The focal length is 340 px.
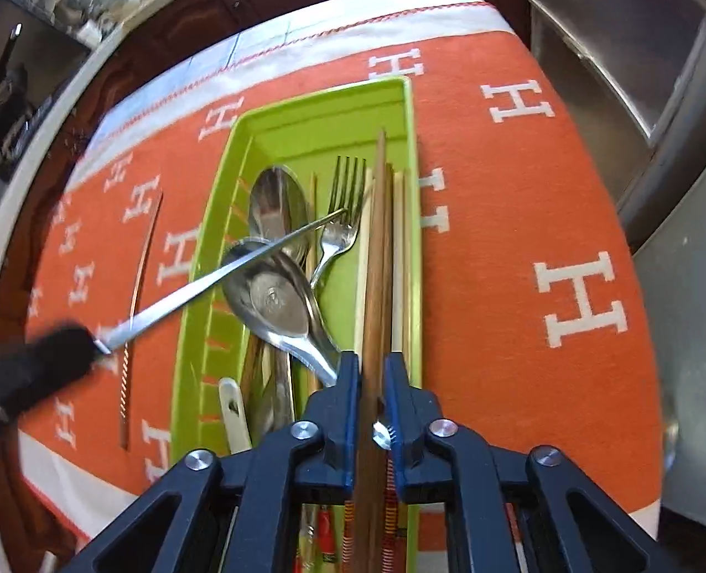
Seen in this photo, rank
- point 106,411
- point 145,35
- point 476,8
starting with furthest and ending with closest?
point 145,35 > point 476,8 > point 106,411

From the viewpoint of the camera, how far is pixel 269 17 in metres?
0.681

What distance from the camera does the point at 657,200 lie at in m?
0.440

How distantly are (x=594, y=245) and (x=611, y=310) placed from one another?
3.8 cm

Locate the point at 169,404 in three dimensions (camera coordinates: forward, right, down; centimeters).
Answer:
(20.0, -12.7, 8.1)

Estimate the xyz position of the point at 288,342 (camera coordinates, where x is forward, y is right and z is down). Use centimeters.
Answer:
(15.7, -3.1, 2.6)

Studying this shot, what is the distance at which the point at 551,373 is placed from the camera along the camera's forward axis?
5.48 inches

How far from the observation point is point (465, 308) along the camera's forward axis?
164 millimetres

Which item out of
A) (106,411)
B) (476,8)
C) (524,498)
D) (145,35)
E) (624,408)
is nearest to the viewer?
(524,498)

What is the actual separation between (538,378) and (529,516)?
0.097 meters

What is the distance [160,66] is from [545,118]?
107.5 centimetres

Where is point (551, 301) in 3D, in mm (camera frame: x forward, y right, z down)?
(150, 100, 8)

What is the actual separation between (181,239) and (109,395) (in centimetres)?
14.9

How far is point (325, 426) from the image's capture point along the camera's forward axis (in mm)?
82

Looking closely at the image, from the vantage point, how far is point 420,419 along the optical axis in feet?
0.270

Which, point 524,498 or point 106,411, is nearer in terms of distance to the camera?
point 524,498

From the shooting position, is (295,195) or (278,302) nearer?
(278,302)

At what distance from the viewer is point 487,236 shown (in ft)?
0.567

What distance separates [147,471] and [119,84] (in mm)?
926

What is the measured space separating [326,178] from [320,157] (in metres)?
0.022

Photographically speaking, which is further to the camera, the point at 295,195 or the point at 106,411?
the point at 106,411

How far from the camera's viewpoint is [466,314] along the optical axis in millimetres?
163

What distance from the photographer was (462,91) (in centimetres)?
21.4
